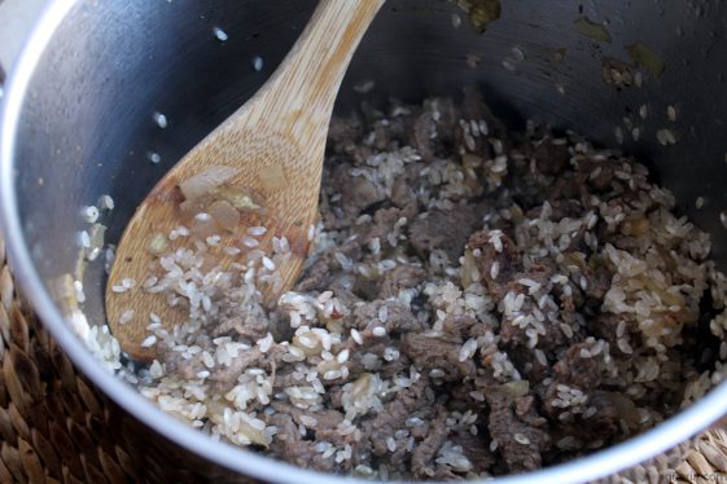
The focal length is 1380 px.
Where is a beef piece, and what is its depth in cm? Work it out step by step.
Location: (517, 434)
Edge pixels: (490, 392), (538, 466)
Apparent size = √((538 − 490)² + (466 − 392)²) = 88 px
Real size ≈ 3.0 cm
Distance from the camera = focal length × real size / apparent size = 1380 × 3.0 / 88 = 47.0 cm
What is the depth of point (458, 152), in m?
0.54
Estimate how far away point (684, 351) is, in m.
0.49
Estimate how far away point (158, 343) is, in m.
0.49
